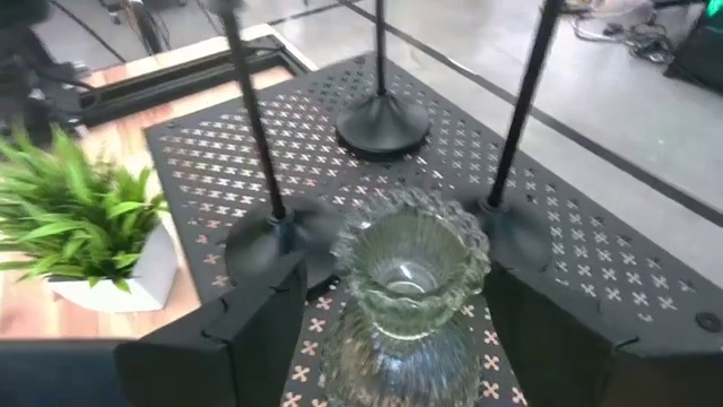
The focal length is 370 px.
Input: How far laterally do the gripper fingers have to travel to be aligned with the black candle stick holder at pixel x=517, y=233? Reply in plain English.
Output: Measured left/right from the fingertips, the black candle stick holder at pixel x=517, y=233 sits 6.5 cm to the right.
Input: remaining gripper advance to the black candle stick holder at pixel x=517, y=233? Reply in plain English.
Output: The approach depth from the fingertips to the black candle stick holder at pixel x=517, y=233 is about 6.5 cm.
